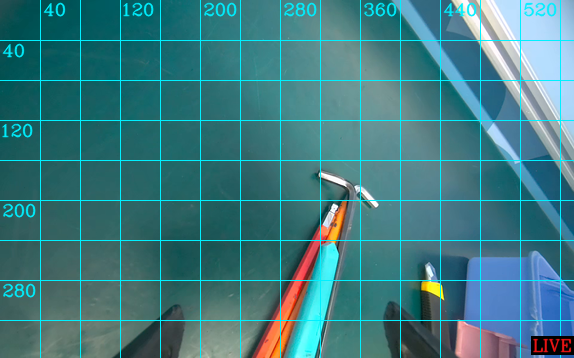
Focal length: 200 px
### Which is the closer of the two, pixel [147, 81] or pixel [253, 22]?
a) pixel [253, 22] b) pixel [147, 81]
b)

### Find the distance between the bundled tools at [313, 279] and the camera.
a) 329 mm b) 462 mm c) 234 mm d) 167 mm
d)

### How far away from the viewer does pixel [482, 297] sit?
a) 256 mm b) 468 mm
a)

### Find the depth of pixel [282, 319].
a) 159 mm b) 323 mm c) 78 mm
a)

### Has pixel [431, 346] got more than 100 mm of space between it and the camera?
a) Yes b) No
b)

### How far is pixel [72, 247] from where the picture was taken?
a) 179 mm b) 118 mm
b)

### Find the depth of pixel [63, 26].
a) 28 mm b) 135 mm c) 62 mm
b)

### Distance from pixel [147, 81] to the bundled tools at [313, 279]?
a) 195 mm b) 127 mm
a)

